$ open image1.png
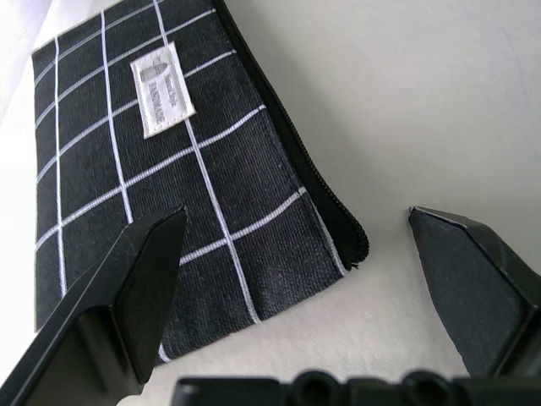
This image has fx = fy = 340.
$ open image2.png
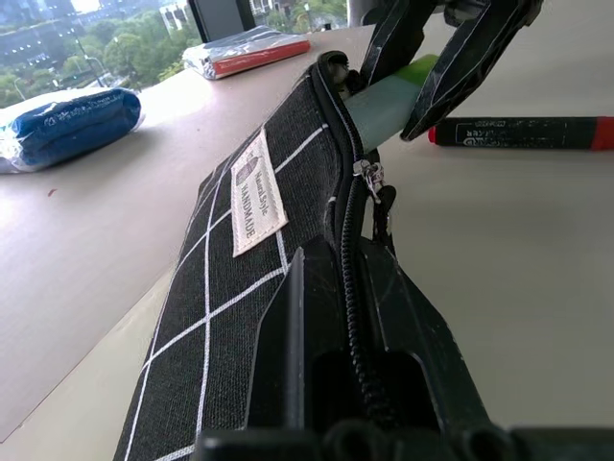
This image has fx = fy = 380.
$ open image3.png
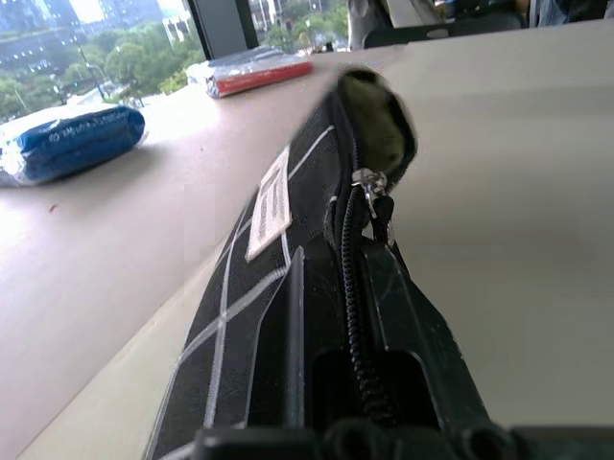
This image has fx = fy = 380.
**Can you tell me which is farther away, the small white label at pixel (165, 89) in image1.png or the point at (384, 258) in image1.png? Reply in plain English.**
Measured from the camera, the farther of the small white label at pixel (165, 89) in image1.png and the point at (384, 258) in image1.png is the small white label at pixel (165, 89) in image1.png.

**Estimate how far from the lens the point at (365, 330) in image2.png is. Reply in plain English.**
The estimated depth of the point at (365, 330) in image2.png from the camera is 6.7cm.

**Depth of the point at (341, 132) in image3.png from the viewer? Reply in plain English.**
Seen from the camera, the point at (341, 132) in image3.png lies at a depth of 12.4cm.

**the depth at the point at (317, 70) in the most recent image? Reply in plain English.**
As far as I can tell, the point at (317, 70) in the most recent image is 60.0cm from the camera.

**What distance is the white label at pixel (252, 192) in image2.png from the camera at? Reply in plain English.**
The picture puts the white label at pixel (252, 192) in image2.png at a depth of 15.7cm.

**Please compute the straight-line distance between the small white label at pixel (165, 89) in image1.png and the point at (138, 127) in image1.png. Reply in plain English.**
The actual distance between the small white label at pixel (165, 89) in image1.png and the point at (138, 127) in image1.png is close to 2.1cm.

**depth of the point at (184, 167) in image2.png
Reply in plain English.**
The estimated depth of the point at (184, 167) in image2.png from the camera is 34.0cm.

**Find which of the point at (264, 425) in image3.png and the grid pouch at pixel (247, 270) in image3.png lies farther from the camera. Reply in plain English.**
Given the point at (264, 425) in image3.png and the grid pouch at pixel (247, 270) in image3.png, the farther one from the lens is the grid pouch at pixel (247, 270) in image3.png.

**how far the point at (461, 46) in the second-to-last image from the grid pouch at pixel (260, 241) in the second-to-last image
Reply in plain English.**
The segment joining the point at (461, 46) in the second-to-last image and the grid pouch at pixel (260, 241) in the second-to-last image has a length of 11.0cm.

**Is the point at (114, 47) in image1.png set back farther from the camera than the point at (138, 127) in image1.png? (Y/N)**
Y

